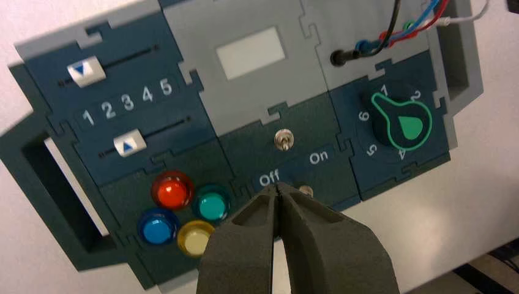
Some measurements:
(1) Hey, quick one: which is bigger in the real world, the top switch or the pale label?
A) the pale label
B) the top switch
Solution: A)
(2) Determine whether the top switch is down or up from the pale label in the image.
A) up
B) down
Solution: B)
